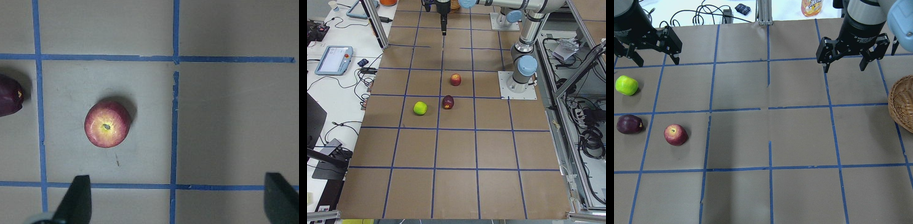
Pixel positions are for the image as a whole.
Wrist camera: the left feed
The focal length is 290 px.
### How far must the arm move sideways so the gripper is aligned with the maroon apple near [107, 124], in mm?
88 mm left

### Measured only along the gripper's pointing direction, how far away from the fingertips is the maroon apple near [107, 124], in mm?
288 mm

